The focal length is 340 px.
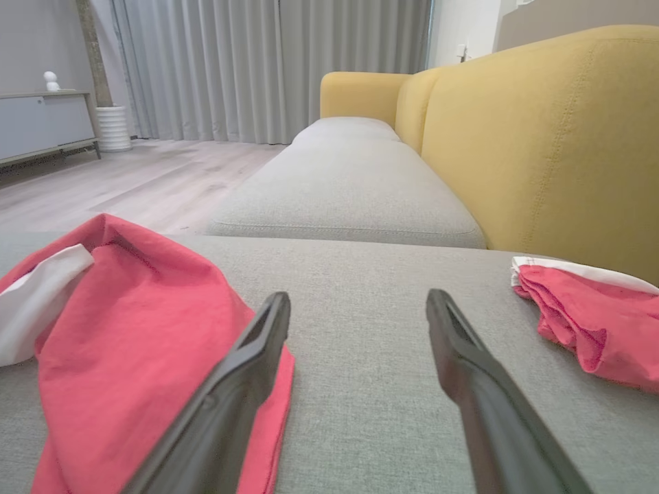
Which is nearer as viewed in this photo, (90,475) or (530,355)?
(90,475)

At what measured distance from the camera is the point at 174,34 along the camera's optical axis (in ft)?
11.428

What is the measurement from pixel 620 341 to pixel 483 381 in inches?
8.48

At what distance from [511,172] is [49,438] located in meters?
0.700

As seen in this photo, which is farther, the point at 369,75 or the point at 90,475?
the point at 369,75

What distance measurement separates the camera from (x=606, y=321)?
0.726 ft

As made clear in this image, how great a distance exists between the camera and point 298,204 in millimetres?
689

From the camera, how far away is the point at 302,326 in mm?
278

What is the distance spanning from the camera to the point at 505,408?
0.202 feet

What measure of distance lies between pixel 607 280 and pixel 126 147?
3696 millimetres

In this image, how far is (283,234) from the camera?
25.22 inches

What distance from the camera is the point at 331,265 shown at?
0.382m

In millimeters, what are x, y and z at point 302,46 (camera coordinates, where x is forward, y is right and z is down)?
(3427, -256, -1937)

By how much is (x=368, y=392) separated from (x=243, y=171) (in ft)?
8.146

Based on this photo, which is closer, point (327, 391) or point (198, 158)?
point (327, 391)

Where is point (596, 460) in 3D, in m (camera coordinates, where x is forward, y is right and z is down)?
(0.173, 0.156, 0.125)

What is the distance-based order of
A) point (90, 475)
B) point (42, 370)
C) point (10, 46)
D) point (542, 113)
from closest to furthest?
point (90, 475)
point (42, 370)
point (542, 113)
point (10, 46)

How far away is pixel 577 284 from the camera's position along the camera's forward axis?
29.5 centimetres

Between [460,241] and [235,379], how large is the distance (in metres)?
0.614

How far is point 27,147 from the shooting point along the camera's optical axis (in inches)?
87.53

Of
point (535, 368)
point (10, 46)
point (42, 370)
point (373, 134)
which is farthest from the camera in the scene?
point (10, 46)

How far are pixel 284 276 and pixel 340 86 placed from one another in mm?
2701

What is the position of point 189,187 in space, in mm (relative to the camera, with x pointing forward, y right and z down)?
(2119, -834, -352)
